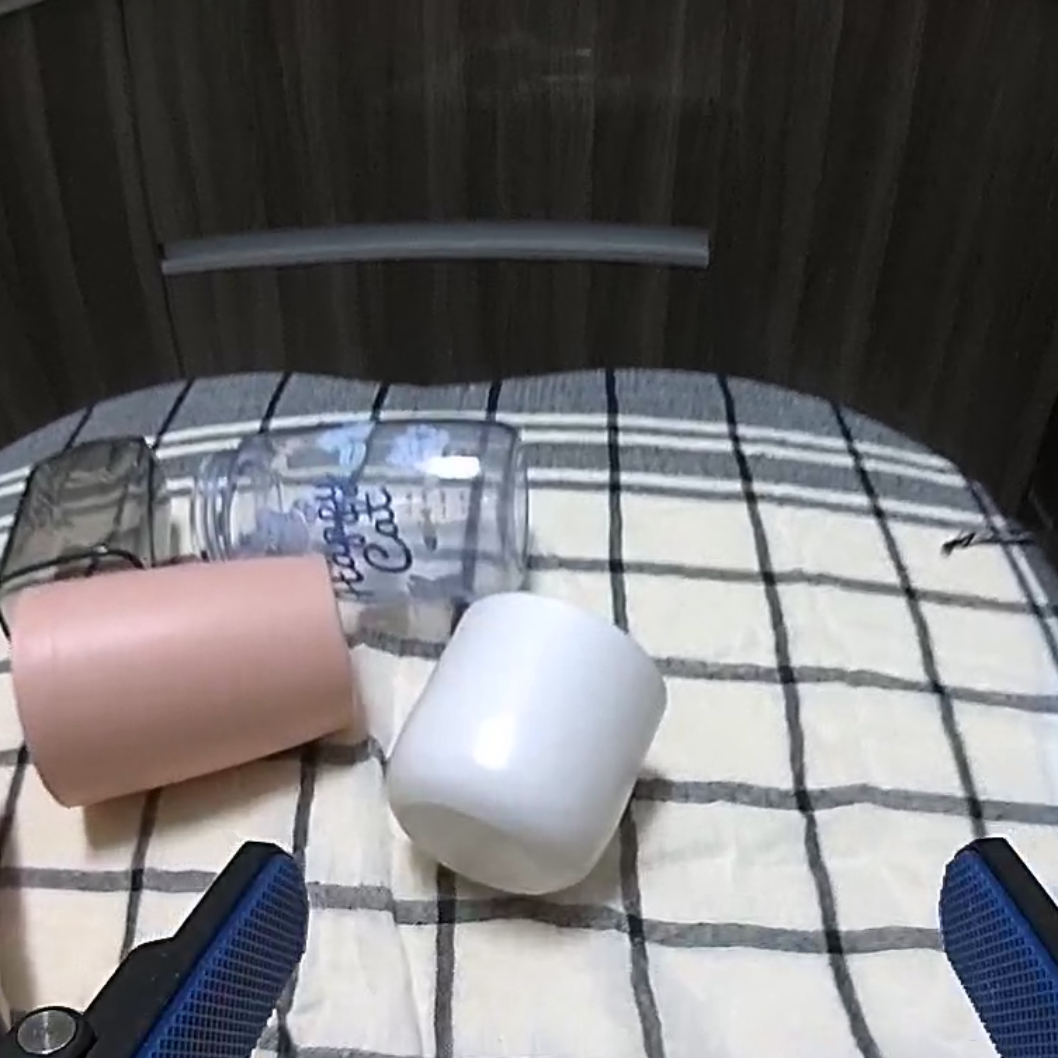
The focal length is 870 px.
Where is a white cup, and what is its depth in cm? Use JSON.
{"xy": [527, 759], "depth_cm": 21.2}
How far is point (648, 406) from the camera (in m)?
0.439
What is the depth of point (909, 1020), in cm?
21.5
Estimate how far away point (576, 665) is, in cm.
22.7
